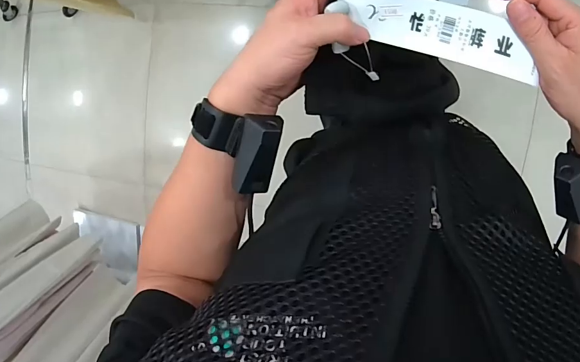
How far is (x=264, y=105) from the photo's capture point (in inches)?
13.38

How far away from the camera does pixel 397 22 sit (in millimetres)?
289

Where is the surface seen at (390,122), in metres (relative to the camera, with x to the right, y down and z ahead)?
(0.095, -0.056, 0.365)

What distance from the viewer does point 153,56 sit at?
1505mm

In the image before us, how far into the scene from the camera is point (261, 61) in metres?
0.300

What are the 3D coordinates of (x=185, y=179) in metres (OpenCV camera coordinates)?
(-0.098, -0.002, 0.359)

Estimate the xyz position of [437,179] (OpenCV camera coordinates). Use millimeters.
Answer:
(114, -1, 290)

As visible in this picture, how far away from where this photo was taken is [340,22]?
0.279 m

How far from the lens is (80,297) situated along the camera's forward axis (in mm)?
1231

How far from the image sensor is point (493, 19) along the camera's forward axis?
0.855 feet

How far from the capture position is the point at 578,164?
0.834 feet

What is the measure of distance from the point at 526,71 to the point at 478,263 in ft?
0.517

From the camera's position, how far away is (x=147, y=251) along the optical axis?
0.379 meters

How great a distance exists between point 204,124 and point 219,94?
0.029 metres
